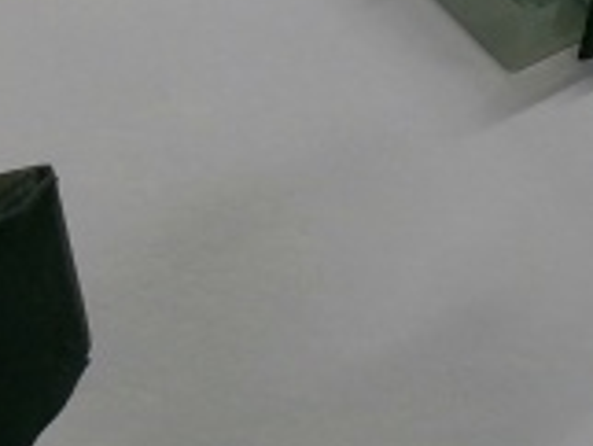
- From where this photo was taken, how far away is pixel [384, 112] in centimeters? Answer in JSON.
- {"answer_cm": 25.4}
- Between pixel [130, 436] and pixel [281, 175], how far is it in centimeters? Answer in JSON.
- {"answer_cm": 8.6}
- Camera distance of pixel [130, 436] in centimeters? Answer in JSON.
- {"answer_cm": 19.8}
- what depth is pixel [318, 116] at
Answer in centimeters. Answer in JSON.
- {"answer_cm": 25.5}
